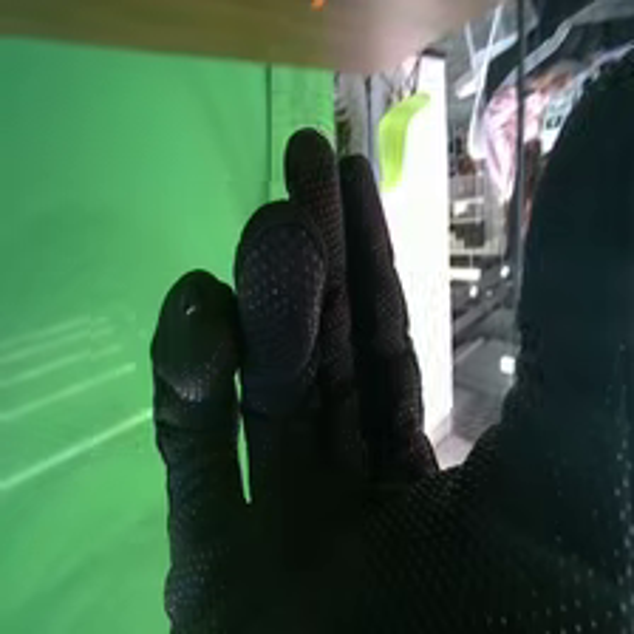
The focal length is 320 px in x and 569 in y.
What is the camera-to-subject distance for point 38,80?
33.30 inches

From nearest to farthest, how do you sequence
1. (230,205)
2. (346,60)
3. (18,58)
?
1. (346,60)
2. (18,58)
3. (230,205)

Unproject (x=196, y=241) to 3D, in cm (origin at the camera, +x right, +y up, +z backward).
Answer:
(-42.4, 14.2, -109.7)

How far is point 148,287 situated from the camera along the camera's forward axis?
1.031 m

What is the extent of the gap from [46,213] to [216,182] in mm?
472

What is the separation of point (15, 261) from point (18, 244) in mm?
26

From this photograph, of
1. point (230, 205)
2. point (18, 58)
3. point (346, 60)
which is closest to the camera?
point (346, 60)

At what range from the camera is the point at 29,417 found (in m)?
0.876

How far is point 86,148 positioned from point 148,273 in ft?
0.836

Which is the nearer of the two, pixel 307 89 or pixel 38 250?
pixel 38 250

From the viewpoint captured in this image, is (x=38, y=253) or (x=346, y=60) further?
(x=38, y=253)

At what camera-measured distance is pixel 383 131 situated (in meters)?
2.644

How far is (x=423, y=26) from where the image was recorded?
43.5cm

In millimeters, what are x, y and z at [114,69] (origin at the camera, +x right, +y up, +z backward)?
(-606, 408, -934)

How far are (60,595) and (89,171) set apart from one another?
73.2cm

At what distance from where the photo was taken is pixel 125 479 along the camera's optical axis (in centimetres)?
105.6

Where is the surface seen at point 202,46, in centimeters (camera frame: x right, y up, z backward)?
(-13.5, 17.4, -36.5)

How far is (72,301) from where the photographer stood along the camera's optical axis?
0.920m

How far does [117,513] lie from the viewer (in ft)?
3.445

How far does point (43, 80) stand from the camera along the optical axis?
2.796 ft

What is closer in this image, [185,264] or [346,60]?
[346,60]

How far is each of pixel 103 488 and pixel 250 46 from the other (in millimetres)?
1010

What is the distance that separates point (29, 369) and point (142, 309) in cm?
29.0
